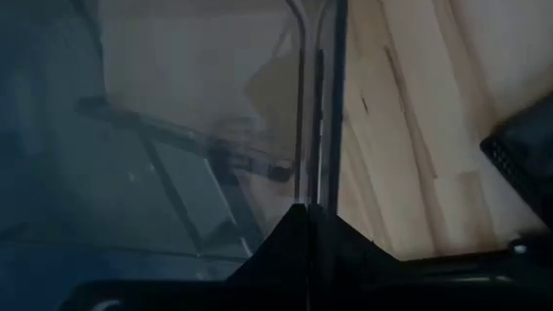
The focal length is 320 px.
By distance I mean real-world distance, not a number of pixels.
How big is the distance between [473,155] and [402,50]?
13.2cm

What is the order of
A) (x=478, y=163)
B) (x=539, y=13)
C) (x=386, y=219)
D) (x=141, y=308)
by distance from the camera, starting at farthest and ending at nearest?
(x=386, y=219) → (x=478, y=163) → (x=539, y=13) → (x=141, y=308)

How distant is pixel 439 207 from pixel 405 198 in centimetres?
3.8

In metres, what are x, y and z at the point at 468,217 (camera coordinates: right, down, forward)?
(0.217, 0.070, 0.349)

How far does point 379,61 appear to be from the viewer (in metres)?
0.330

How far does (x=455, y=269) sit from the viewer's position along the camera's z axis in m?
0.359

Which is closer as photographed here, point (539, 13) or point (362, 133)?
point (539, 13)

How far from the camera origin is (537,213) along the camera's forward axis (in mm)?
308

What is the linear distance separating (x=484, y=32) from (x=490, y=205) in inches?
7.05

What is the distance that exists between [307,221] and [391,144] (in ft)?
0.960

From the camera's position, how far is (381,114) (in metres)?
0.347

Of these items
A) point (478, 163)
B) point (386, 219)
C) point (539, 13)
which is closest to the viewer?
point (539, 13)

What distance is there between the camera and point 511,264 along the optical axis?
0.327m

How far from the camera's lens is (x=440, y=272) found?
1.199ft

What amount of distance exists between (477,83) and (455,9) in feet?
0.240

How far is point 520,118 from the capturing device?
298 mm

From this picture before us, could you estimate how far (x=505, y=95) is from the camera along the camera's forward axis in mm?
298

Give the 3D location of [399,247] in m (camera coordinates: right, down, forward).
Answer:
(0.156, 0.117, 0.393)

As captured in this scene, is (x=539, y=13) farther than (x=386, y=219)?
No

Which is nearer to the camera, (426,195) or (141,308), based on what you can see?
(141,308)

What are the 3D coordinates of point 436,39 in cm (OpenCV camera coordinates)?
(15.5, -11.2, 30.4)

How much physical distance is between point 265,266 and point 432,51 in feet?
1.037

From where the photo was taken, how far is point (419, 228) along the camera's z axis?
14.78 inches
